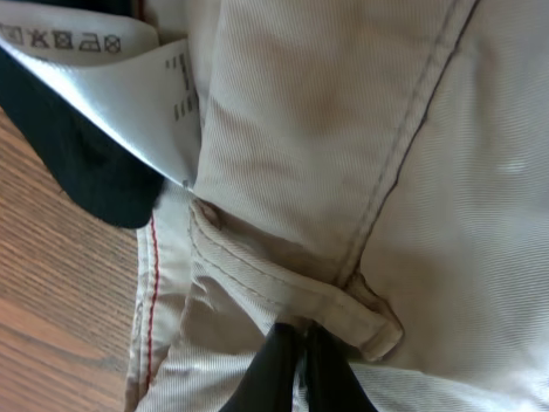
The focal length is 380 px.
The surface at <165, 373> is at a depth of 0.136 m.
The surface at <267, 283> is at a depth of 0.116 m.
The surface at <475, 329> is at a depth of 0.109 m.
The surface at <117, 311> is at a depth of 0.134 m.
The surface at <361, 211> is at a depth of 0.105 m.
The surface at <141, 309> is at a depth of 0.130 m.
